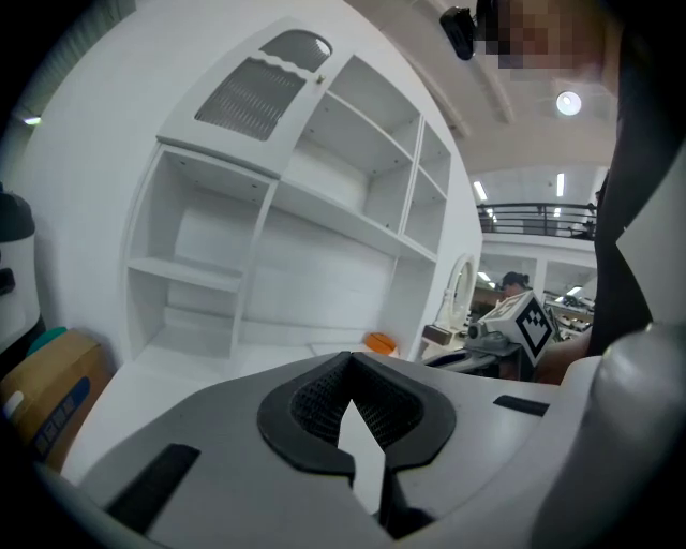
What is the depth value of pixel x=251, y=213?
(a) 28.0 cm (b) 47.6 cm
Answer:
(b)
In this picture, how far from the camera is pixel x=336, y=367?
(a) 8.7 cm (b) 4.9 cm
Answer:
(a)
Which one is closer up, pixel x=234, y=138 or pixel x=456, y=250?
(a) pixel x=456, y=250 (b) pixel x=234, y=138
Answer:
(b)
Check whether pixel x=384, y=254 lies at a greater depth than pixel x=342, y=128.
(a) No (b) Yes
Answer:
(b)
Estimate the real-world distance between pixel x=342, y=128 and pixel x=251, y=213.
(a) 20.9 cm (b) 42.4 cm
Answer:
(b)
